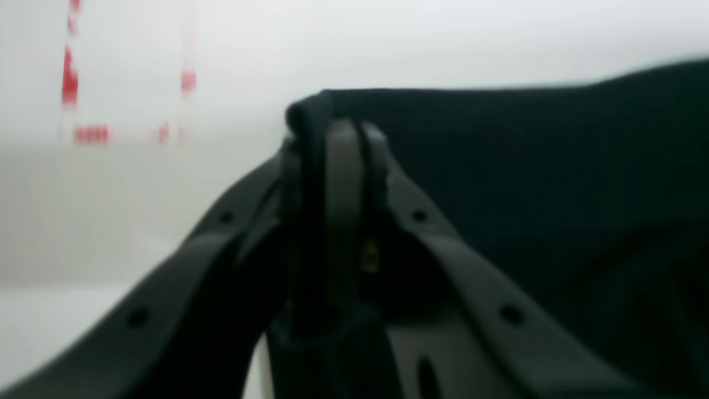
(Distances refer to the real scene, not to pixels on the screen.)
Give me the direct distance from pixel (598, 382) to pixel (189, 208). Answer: 224 millimeters.
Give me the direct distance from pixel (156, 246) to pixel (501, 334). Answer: 217 millimeters.
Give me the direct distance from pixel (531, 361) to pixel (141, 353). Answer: 51 millimeters.
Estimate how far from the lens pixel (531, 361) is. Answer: 59 millimeters.
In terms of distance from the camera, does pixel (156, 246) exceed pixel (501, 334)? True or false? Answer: True.
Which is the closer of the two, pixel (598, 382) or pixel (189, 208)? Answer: Pixel (598, 382).
